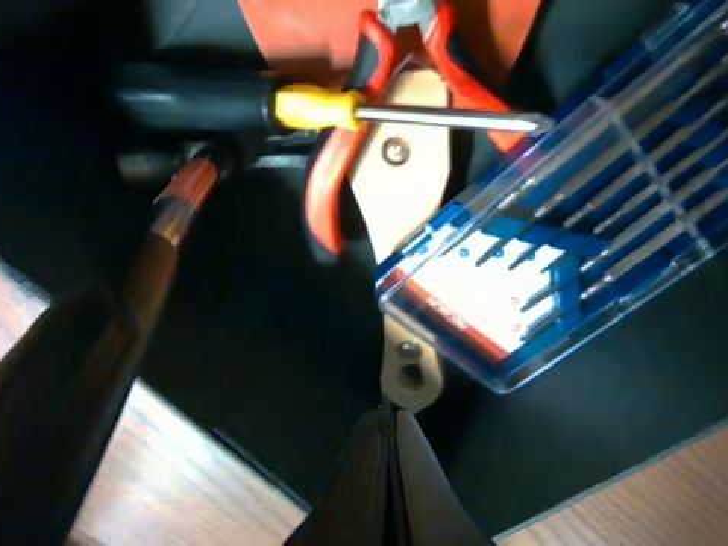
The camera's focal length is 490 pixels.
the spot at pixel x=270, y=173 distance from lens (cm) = 18.0
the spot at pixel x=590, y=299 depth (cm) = 16.7
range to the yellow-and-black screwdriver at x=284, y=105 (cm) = 13.7
